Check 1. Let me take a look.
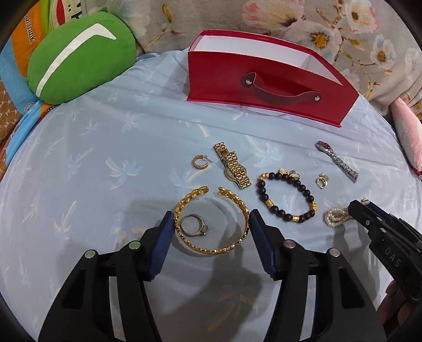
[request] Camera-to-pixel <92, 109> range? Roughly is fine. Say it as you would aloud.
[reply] Twenty-four centimetres
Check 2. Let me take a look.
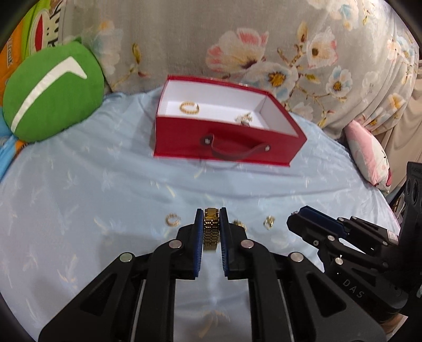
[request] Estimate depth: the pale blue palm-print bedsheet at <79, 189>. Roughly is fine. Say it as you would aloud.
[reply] Twenty centimetres
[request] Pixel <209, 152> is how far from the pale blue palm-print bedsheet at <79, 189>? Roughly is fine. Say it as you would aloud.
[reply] Twenty-five centimetres
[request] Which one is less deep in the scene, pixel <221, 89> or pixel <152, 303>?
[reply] Pixel <152, 303>
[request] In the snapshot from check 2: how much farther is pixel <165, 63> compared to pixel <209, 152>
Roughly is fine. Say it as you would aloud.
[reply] Nine centimetres
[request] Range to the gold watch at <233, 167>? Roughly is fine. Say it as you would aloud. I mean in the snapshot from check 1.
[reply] Seventeen centimetres
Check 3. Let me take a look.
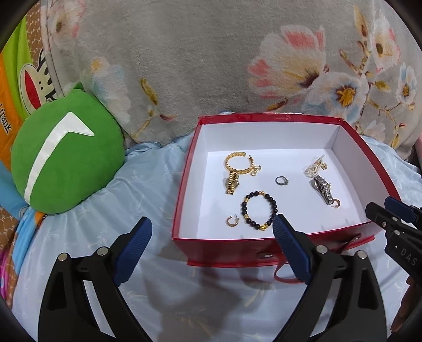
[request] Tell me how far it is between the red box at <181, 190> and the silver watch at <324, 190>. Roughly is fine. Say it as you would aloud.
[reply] Twenty-four centimetres
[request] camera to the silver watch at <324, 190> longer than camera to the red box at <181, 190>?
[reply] Yes
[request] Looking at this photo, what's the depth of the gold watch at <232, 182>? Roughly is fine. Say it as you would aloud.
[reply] Twenty-eight centimetres
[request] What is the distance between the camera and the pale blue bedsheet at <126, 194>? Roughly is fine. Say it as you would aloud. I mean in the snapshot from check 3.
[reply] Twenty-nine centimetres
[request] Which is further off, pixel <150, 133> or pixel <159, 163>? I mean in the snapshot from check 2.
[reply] Pixel <150, 133>
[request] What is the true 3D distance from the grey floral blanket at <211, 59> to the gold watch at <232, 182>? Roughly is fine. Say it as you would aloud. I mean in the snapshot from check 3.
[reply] Twenty-four centimetres
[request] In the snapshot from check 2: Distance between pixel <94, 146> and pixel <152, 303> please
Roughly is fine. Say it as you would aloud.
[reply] Thirty-five centimetres
